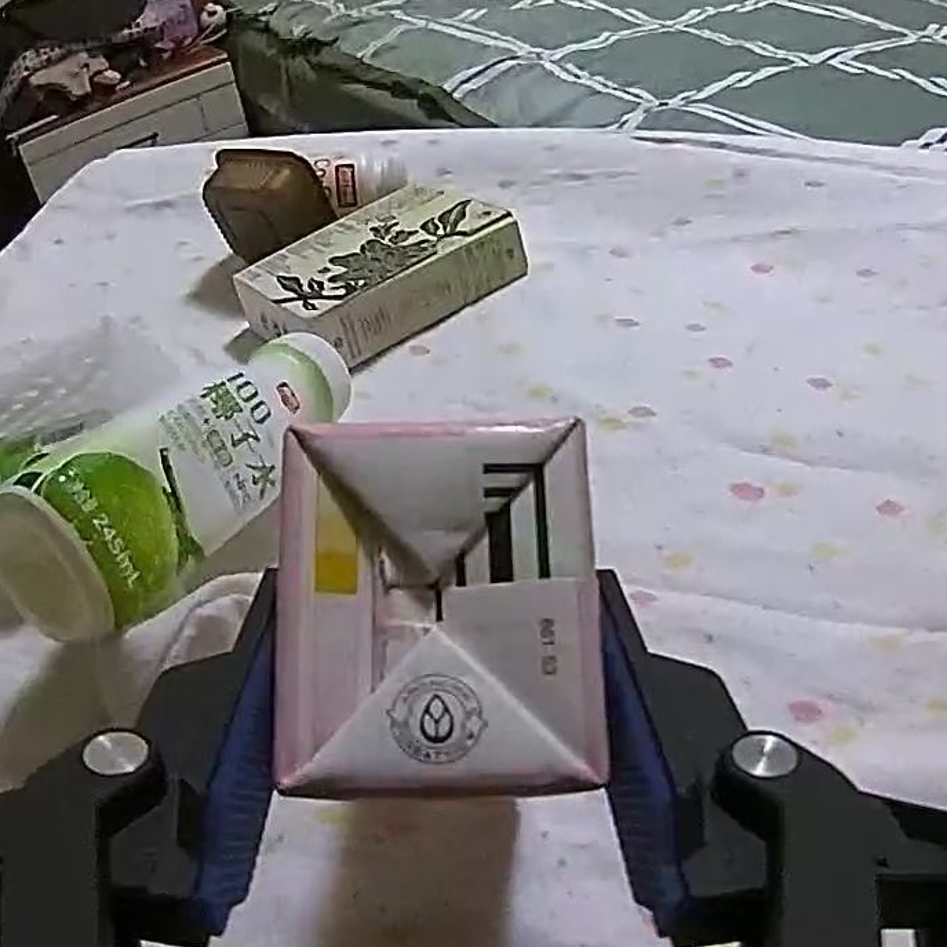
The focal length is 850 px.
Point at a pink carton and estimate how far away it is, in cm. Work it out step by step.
Position in the image: (440, 649)
Edge pixels: (279, 611), (598, 605)
Span in pixels = √((598 - 279)² + (611 - 605)²) = 319 px
Physical span ≈ 3.9 cm
Distance = focal length · physical span / span in pixels = 850 · 3.9 / 319 = 10.4 cm
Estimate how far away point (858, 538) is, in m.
0.247
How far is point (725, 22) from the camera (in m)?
1.337
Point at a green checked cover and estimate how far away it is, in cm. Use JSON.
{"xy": [669, 8], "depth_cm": 145.2}
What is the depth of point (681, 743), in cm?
8.1
